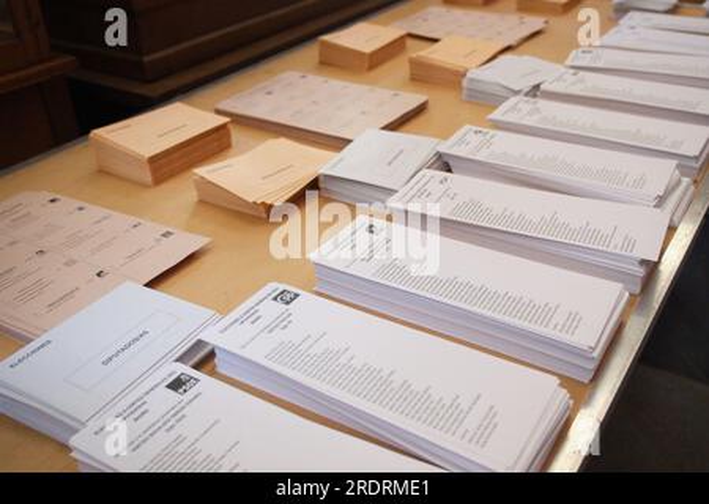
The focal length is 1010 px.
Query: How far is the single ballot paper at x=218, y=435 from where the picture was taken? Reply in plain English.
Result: The distance between the lens and the single ballot paper at x=218, y=435 is 69.0 cm.
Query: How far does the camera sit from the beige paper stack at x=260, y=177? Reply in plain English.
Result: Relative to the camera, the beige paper stack at x=260, y=177 sits at a depth of 101.7 cm.
